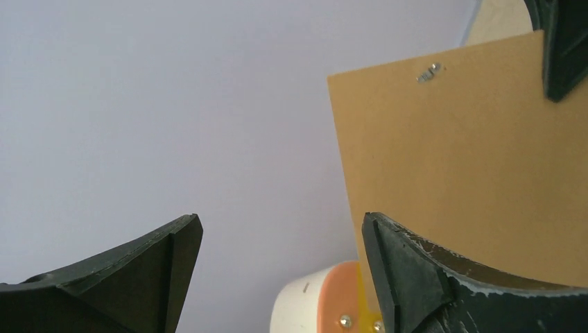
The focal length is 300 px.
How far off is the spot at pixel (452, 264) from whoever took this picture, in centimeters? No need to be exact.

8 cm.

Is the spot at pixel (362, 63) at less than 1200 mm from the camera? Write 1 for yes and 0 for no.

1

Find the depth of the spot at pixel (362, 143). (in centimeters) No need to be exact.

29 cm.

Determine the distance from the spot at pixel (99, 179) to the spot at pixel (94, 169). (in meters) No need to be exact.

0.02 m.

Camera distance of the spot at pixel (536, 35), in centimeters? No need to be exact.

25 cm.

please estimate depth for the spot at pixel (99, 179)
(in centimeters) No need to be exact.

53 cm.

